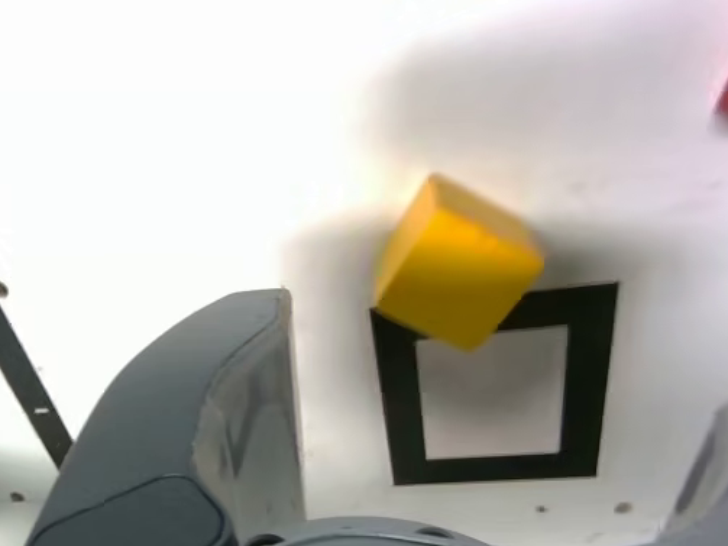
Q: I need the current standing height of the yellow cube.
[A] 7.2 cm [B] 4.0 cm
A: B
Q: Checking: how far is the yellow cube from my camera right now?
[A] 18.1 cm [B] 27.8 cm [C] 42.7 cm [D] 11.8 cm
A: A
